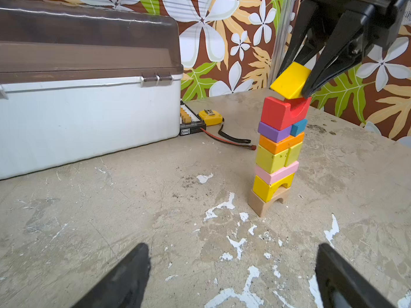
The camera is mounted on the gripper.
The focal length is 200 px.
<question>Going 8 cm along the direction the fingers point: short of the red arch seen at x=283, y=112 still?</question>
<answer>Yes.</answer>
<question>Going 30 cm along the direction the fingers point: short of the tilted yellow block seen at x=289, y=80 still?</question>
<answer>No.</answer>
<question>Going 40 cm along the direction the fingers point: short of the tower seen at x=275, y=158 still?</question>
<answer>No.</answer>
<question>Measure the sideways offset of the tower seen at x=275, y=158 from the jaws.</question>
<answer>Something like 2.2 in right.</answer>
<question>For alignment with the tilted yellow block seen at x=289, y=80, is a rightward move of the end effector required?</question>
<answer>Yes.</answer>
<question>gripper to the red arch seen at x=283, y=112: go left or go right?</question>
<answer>From what I can see, right.</answer>
